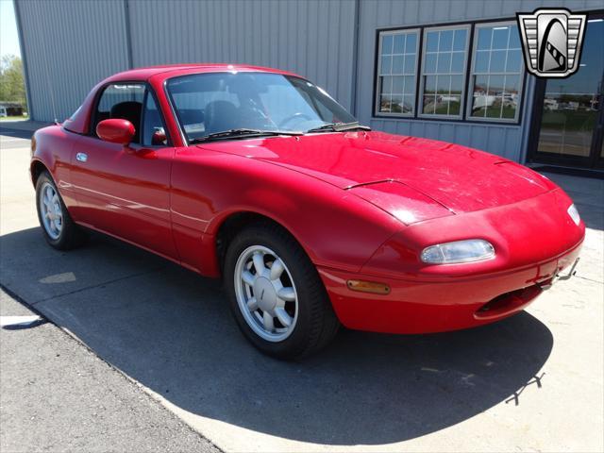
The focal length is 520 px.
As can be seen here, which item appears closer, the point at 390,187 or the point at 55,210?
the point at 390,187

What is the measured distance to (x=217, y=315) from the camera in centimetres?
335

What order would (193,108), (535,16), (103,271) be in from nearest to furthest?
(193,108), (103,271), (535,16)

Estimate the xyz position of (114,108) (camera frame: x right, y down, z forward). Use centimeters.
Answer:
(-150, -95, 419)

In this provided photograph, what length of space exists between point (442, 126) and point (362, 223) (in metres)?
7.94

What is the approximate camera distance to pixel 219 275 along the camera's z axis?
3115 mm

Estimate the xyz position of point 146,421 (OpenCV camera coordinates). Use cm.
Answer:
(-68, 85, 229)

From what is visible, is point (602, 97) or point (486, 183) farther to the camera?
point (602, 97)

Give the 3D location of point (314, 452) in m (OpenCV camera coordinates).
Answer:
(0.05, 0.91, 2.10)

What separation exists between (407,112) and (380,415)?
8628mm

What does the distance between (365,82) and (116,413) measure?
927 centimetres

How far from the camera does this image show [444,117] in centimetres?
966

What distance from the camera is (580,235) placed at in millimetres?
2799

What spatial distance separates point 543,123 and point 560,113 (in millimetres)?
297

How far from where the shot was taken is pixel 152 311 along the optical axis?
3400 mm

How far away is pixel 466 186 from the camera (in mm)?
2631

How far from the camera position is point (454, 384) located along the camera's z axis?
101 inches

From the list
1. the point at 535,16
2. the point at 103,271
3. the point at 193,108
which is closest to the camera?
the point at 193,108

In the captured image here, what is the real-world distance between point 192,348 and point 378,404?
1.11 m

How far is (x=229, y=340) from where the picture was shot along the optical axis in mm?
3023

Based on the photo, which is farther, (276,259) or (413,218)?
(276,259)

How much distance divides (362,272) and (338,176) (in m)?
0.52

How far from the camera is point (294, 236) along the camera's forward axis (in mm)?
2451
